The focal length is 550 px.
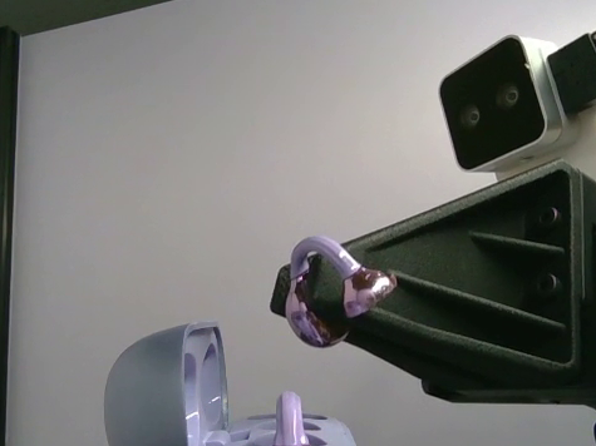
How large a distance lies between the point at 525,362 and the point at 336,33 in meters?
0.660

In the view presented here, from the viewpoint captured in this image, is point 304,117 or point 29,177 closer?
point 304,117

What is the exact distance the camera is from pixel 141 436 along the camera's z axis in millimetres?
88

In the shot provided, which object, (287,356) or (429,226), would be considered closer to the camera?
(429,226)

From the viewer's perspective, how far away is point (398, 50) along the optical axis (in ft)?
2.299

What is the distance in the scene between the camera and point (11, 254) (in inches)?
31.49

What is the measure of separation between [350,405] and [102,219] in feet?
1.390

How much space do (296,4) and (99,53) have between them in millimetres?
315

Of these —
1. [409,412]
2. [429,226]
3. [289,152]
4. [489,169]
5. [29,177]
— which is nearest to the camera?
[429,226]

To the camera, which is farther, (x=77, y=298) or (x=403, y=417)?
(x=77, y=298)

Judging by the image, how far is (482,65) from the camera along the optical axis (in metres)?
0.207

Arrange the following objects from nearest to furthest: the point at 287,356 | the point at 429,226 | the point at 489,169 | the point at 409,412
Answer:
the point at 429,226
the point at 489,169
the point at 409,412
the point at 287,356

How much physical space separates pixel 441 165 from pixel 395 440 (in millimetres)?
323

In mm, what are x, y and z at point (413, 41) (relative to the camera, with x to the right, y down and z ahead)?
(147, -232, 698)

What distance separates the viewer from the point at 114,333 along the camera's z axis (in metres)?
0.733

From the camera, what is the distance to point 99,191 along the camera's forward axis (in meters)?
0.779

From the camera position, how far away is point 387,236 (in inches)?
5.44

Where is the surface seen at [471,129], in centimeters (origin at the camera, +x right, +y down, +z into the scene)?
(6.7, -3.6, 21.2)

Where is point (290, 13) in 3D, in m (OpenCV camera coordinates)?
(-0.011, -0.293, 0.758)

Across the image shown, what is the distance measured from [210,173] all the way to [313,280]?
0.629m

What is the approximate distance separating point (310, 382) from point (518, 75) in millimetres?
523

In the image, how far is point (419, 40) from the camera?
69.5 centimetres

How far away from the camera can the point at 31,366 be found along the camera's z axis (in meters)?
0.758
